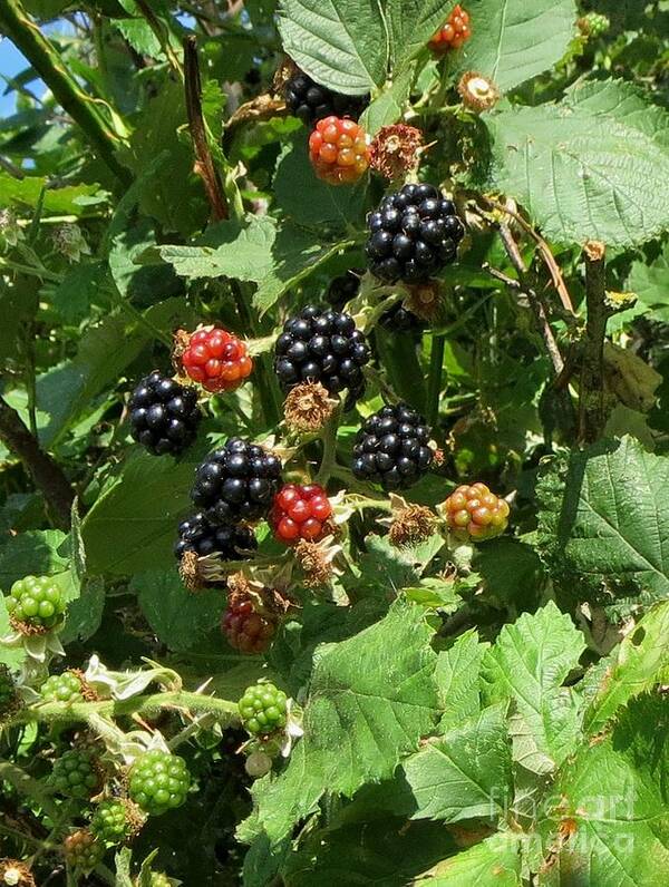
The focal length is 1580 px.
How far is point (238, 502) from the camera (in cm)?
35.6
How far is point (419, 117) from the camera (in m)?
0.400
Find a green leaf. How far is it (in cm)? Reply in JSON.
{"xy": [354, 720], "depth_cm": 34.0}
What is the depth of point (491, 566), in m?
0.406
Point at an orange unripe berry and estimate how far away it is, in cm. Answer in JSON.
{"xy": [339, 150], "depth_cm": 38.0}
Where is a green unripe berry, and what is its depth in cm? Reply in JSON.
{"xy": [158, 781], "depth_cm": 33.8}
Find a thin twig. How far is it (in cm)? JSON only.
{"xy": [200, 133], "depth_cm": 41.8}
